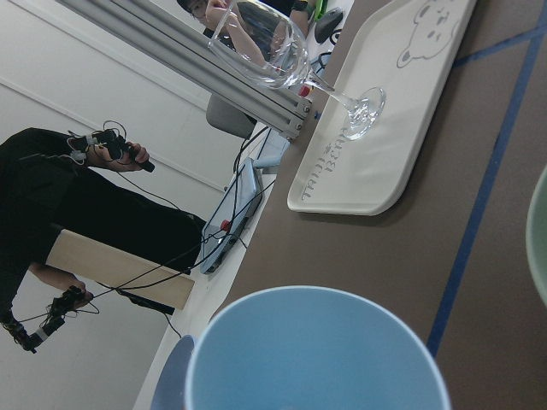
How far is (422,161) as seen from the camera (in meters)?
0.351

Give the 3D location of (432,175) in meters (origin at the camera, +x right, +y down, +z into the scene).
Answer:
(0.132, -0.026, 0.331)

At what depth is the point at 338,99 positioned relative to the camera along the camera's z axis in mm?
461

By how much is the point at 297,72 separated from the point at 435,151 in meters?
0.169

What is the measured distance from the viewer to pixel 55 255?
105.3 cm

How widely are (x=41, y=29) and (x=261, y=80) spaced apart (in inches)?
90.10

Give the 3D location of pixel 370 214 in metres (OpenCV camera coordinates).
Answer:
(0.089, 0.007, 0.366)

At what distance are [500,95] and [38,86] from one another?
2.401 meters

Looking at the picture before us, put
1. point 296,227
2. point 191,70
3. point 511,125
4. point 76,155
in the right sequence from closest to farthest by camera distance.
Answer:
point 511,125 → point 296,227 → point 191,70 → point 76,155

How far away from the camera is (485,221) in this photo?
0.875 feet

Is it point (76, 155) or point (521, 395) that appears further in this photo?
point (76, 155)

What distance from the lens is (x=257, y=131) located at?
1267 millimetres

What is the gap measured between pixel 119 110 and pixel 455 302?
2373 millimetres

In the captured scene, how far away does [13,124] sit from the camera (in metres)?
2.092

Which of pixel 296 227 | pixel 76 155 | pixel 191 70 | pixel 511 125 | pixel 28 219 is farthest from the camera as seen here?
pixel 76 155

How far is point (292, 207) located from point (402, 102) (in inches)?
7.18

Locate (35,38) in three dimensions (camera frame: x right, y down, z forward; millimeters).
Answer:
(-1289, -917, 2138)

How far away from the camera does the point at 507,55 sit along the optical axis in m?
0.316

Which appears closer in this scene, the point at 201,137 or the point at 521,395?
the point at 521,395

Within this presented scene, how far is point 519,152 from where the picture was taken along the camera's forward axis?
0.877ft

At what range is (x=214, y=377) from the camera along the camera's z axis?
16.9 cm

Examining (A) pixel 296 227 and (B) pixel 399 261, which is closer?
(B) pixel 399 261

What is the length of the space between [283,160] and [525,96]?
403mm
